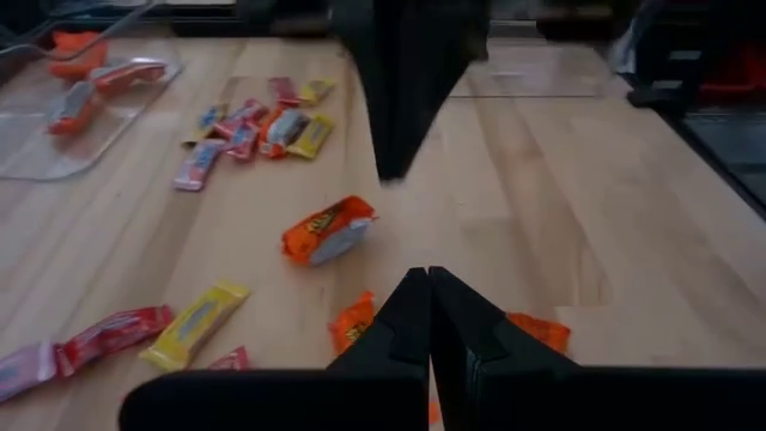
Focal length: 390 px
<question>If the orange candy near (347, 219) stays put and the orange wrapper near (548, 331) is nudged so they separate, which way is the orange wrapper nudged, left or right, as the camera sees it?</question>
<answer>right</answer>
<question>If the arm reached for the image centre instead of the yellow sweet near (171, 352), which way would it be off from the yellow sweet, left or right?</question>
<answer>right</answer>
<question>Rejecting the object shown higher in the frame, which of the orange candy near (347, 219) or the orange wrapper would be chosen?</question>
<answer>the orange wrapper</answer>
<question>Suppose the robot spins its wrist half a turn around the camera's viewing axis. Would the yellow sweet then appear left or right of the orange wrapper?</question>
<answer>right</answer>
